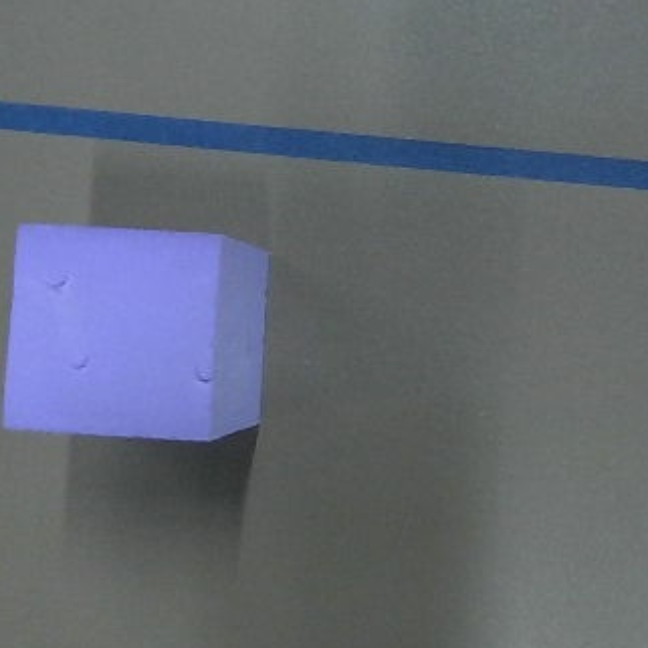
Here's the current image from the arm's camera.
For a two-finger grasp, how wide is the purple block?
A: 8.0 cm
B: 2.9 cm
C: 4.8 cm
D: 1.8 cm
A: 8.0 cm
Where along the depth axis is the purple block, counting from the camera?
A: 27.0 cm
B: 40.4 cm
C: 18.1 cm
A: 27.0 cm
